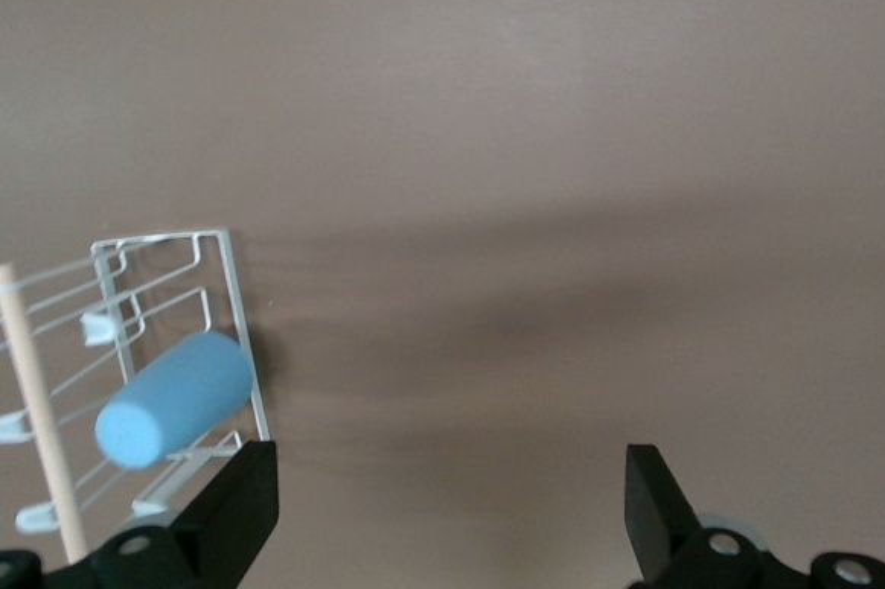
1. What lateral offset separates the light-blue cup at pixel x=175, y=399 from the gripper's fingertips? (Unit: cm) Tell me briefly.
Roughly 24.3 centimetres left.
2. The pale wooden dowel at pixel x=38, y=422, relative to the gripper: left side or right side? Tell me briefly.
From what I can see, left.
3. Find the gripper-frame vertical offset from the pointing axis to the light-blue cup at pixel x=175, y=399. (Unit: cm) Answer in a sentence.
Go 10.0 centimetres down.
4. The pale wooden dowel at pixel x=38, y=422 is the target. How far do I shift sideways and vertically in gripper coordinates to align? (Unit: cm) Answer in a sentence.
Shift 30.5 centimetres left and 9.2 centimetres down.
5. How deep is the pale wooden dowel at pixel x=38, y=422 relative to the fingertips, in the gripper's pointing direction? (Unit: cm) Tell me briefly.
23.4 centimetres ahead.
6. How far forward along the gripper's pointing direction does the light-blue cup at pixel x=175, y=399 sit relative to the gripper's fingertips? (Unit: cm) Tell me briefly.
29.7 centimetres in the pointing direction.
